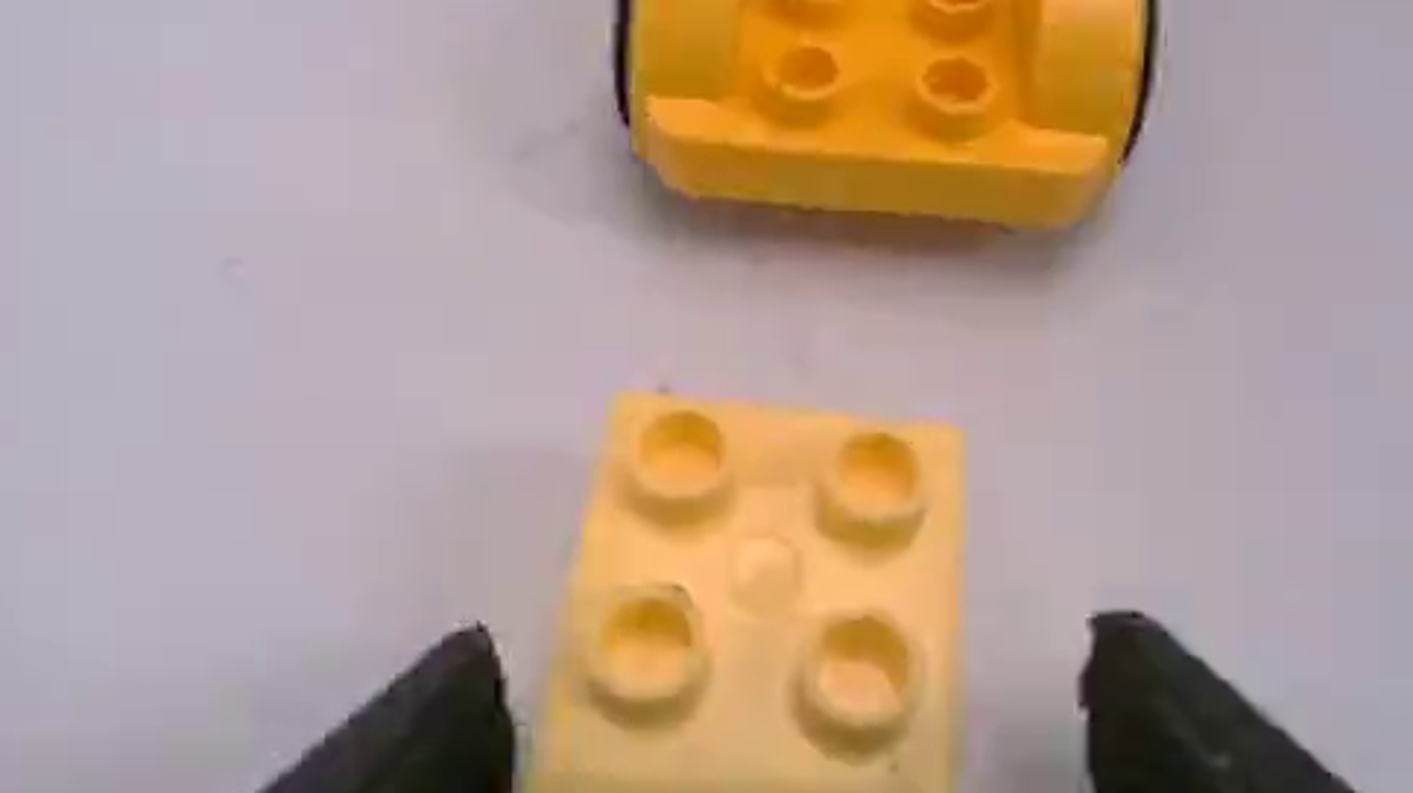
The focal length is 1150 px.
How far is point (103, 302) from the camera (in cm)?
13.3
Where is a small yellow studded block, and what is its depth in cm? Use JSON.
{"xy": [741, 791], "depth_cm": 8.2}
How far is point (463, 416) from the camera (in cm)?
12.5
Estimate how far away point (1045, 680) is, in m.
0.109
